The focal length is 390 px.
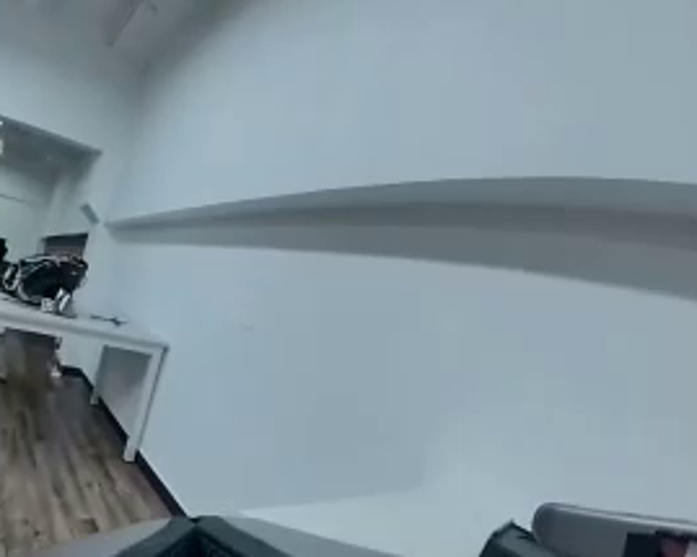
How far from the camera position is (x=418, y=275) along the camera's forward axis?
47.35 inches

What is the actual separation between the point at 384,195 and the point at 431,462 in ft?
2.532

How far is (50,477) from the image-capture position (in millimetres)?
1357

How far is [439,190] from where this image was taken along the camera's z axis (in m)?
1.128

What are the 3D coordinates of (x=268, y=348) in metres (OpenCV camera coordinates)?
(-0.304, 0.273, 1.507)

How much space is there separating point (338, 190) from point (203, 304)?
3.254ft

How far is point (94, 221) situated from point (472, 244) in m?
3.390

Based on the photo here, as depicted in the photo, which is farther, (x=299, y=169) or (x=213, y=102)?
(x=213, y=102)

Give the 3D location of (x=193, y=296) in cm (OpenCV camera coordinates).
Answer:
(-81.5, 8.7, 197.9)

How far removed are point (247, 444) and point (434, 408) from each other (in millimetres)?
768

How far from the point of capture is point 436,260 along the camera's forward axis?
3.875 ft

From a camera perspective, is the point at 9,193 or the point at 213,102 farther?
the point at 9,193

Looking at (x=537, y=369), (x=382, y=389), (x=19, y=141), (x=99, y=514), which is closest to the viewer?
(x=537, y=369)

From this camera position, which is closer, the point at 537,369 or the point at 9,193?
the point at 537,369

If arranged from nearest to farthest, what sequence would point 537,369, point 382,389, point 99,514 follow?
point 537,369 < point 382,389 < point 99,514

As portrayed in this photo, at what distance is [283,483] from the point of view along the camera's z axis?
1241mm

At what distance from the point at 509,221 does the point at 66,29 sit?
392.6 cm

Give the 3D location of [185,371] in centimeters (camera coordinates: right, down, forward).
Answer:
(-81.0, 47.6, 183.2)

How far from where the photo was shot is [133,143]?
3022 mm

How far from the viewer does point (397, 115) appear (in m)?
1.228

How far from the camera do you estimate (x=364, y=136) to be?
1293mm

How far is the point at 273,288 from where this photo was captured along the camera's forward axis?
1589 millimetres

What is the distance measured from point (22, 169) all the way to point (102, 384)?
10.734ft
